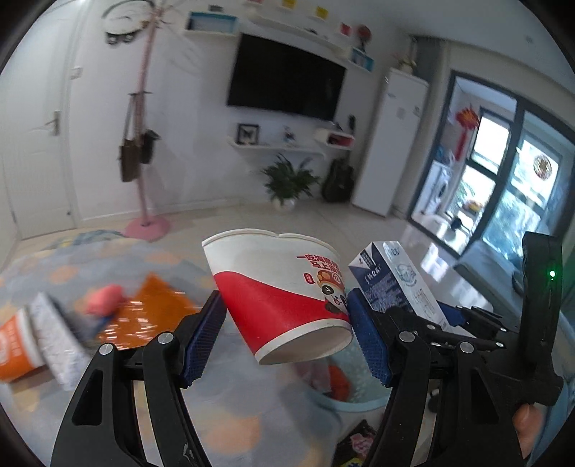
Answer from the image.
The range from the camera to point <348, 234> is 198 cm.
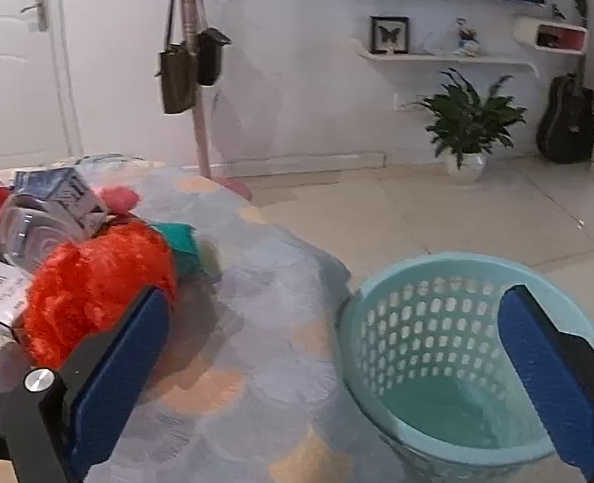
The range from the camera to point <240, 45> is 171 cm.
